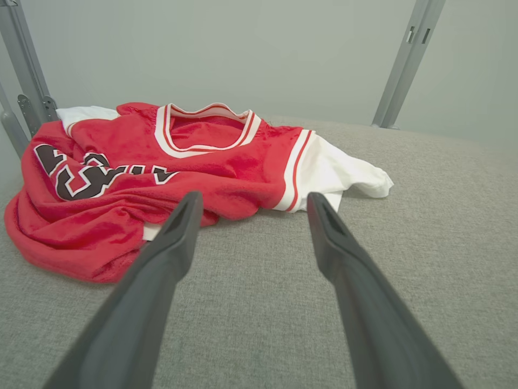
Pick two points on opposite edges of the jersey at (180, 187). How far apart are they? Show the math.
True span ≈ 33.2 cm
Edges: (10, 201), (385, 172)
Span in the image = √((385 - 10)² + (201 - 172)²) = 376 px
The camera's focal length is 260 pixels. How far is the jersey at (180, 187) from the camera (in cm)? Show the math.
Depth = focal length · true span / span in the image = 260 · 33.2 / 376 = 23.0 cm
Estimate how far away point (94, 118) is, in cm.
26.6
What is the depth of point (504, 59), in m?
0.615
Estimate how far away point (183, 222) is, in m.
0.090
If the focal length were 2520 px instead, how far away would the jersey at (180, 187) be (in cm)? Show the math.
Depth = focal length · true span / span in the image = 2520 · 33.2 / 376 = 222.5 cm
